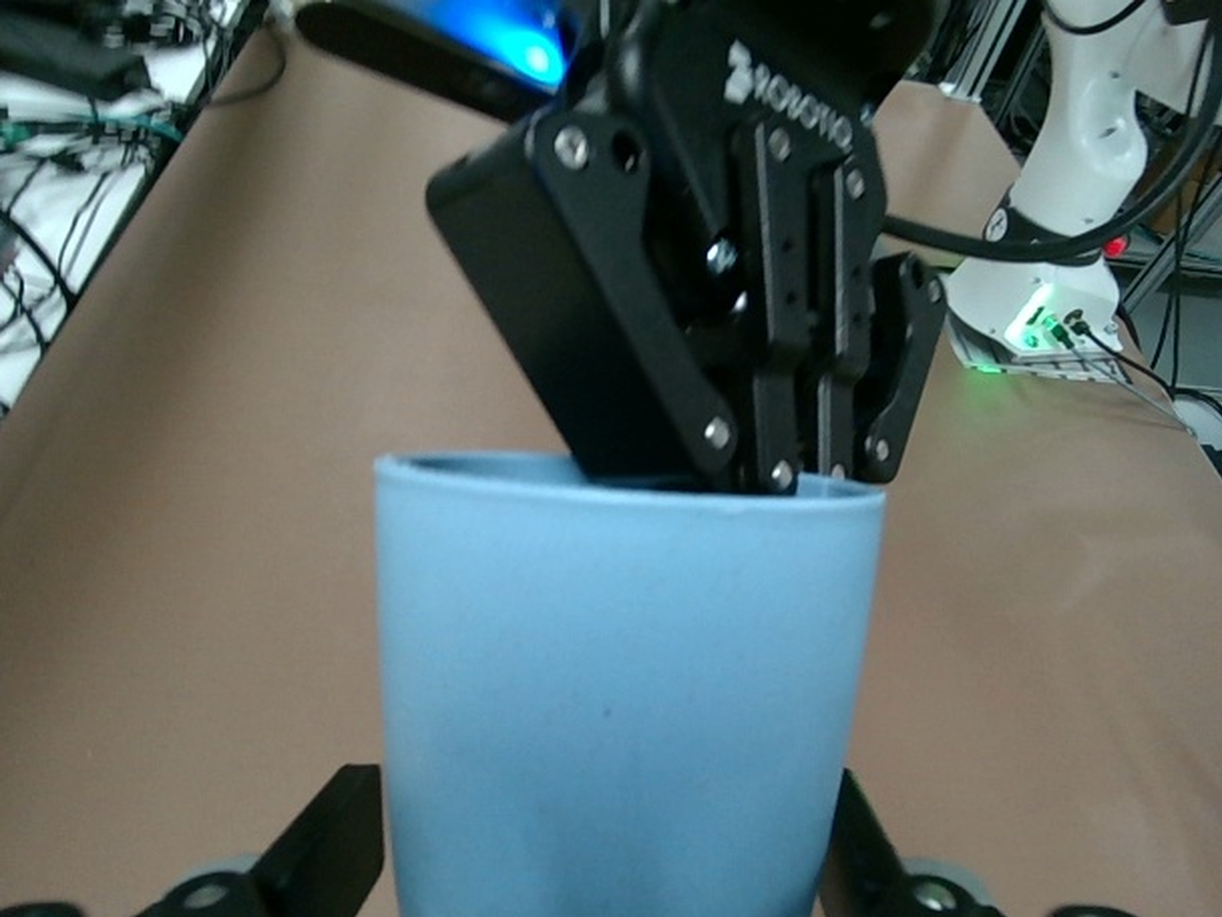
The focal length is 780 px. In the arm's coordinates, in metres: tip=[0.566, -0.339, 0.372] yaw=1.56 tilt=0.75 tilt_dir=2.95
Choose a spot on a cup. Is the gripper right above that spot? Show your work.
Cup: pixel (618, 664)
Spot straight below the gripper: (600, 786)
Offset right in the picture ≈ -0.005 m (measured in the arm's xy plane; from this camera angle, the point appears right of the landing spot)
Offset up in the picture ≈ -0.006 m (measured in the arm's xy plane; from this camera angle, the point appears above the landing spot)
Picture right, in the arm's axes = (cos(yaw), sin(yaw)) = (cos(1.56), sin(1.56)) = (0.011, 1.000)
Picture up, in the arm's axes = (-sin(yaw), cos(yaw)) = (-1.000, 0.011)
Move = offset right × picture right + offset up × picture up = -0.005 × (0.011, 1.000) + (-0.006) × (-1.000, 0.011) = (0.006, -0.005) m
Target = tip + move = (0.566, -0.339) + (0.006, -0.005) = (0.572, -0.344) m
Distance to move = √(0.006² + (-0.005)²) = 0.008 m
Lined up (within 0.02 m)? 0.008 < 0.02, so yes
